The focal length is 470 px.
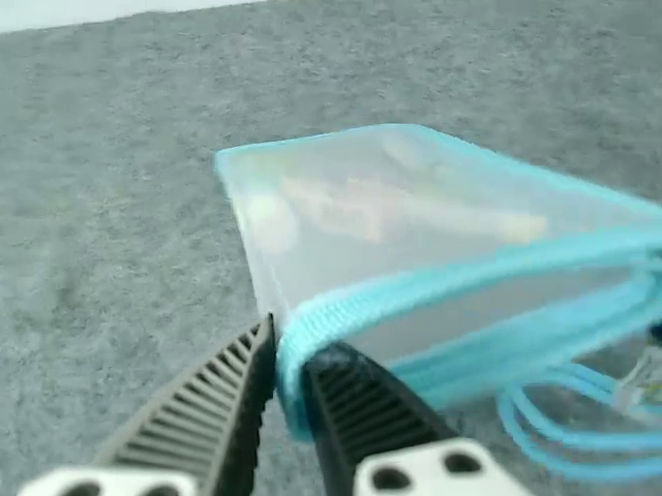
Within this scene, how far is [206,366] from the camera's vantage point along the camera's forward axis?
0.10 metres

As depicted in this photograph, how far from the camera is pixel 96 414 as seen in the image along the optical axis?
0.21 m

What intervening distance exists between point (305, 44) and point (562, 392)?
273 mm

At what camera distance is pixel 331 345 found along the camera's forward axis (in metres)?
0.11

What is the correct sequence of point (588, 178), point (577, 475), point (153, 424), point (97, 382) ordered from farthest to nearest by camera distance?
1. point (588, 178)
2. point (97, 382)
3. point (577, 475)
4. point (153, 424)

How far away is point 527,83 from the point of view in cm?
30.6

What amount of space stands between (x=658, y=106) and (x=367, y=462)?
1.049 ft

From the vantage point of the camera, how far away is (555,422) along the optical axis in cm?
19.8

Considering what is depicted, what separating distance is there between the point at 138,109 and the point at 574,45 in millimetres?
298

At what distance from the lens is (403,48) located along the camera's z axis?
1.078ft

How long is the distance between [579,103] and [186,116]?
0.25 meters

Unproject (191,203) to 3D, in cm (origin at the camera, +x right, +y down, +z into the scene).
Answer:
(-7.9, -2.6, 26.8)

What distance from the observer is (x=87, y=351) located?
224mm

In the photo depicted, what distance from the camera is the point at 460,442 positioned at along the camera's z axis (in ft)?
0.26

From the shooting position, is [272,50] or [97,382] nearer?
[97,382]

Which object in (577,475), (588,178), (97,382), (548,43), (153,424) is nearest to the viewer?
(153,424)

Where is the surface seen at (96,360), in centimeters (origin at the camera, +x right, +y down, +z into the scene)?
(-11.0, 5.3, 22.2)

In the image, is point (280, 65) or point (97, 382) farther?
point (280, 65)

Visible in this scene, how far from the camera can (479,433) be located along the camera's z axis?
7.90 inches

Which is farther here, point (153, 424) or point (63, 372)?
point (63, 372)

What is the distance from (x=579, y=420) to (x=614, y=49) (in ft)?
0.84

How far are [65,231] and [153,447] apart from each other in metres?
0.22

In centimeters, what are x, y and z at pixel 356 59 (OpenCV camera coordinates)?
(1.9, -13.2, 32.5)
